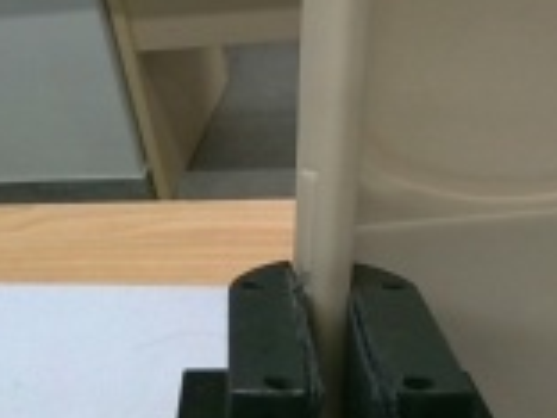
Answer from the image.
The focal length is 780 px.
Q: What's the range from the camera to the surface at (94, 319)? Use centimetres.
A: 29.9 cm
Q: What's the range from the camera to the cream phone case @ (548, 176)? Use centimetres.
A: 9.8 cm
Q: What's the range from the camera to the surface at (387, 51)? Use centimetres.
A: 9.0 cm
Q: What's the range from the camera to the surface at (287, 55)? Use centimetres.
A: 210.6 cm
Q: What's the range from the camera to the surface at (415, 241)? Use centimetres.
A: 9.7 cm
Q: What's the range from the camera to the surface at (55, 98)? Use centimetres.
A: 145.6 cm
